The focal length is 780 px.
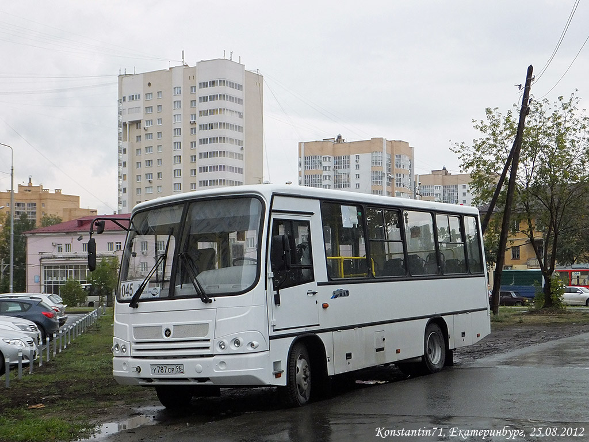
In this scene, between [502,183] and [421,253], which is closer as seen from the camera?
[421,253]

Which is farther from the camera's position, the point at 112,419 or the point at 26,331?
the point at 26,331

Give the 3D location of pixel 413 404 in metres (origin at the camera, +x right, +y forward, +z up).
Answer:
(1.46, 9.54, -2.26)

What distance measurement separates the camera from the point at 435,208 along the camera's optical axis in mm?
13953

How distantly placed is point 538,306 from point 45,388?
101 feet

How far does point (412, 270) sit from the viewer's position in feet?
42.5

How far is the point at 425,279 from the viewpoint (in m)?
13.3

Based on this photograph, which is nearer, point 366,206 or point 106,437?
point 106,437

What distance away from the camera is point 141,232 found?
1031 centimetres

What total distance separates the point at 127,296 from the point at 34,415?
1962 millimetres

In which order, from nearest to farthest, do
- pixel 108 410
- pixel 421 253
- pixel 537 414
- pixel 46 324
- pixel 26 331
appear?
pixel 537 414 < pixel 108 410 < pixel 421 253 < pixel 26 331 < pixel 46 324

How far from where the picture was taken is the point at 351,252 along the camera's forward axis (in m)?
11.4

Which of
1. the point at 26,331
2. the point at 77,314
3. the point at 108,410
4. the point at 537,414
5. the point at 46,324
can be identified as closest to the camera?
the point at 537,414

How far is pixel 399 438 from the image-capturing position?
7520 mm

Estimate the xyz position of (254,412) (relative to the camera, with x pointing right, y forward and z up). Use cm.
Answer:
(-50, 962, -238)

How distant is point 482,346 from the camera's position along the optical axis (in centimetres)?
1966

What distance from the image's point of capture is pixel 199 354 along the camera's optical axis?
924 centimetres

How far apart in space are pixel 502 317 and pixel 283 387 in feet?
84.1

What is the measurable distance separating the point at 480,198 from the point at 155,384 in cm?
2903

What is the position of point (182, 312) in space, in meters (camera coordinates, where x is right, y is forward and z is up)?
(-1.36, 9.40, -1.10)

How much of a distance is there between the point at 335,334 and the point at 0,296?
18.1 m

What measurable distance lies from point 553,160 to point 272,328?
29.6 m

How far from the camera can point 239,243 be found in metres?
9.48
